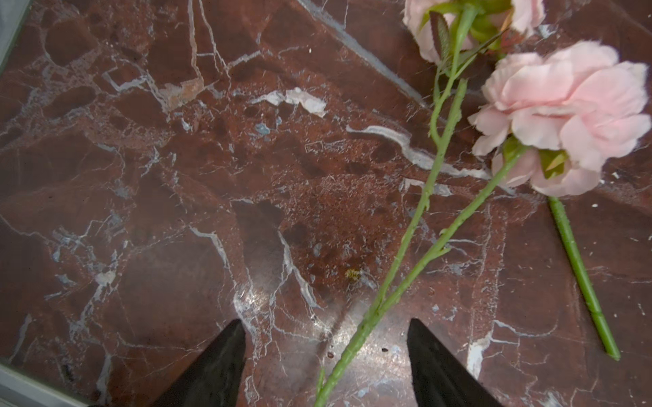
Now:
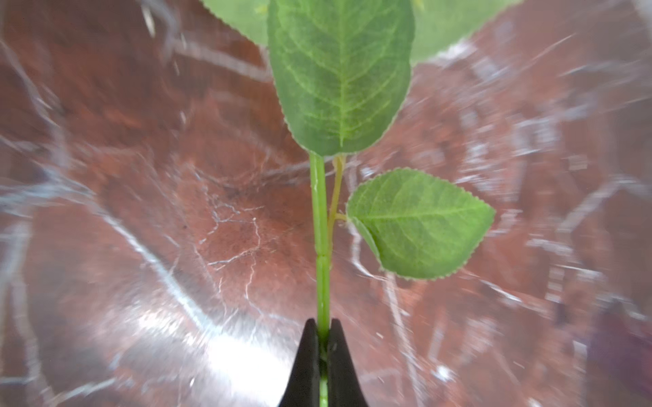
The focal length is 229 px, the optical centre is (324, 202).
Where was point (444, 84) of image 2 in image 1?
out of view
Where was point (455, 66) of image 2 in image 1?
out of view
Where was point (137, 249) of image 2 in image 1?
out of view
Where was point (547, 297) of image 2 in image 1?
out of view
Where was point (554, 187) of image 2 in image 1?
out of view
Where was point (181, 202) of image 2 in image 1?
out of view
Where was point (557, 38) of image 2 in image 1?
out of view
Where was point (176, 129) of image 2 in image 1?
out of view
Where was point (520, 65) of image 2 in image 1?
out of view
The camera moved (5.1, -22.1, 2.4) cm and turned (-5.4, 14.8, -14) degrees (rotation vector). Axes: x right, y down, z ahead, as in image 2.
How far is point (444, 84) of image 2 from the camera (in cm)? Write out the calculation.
In image 1: out of view, so can't triangulate
Depth ≈ 16.0 cm
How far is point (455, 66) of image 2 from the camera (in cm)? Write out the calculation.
In image 1: out of view, so can't triangulate
Depth ≈ 16.1 cm
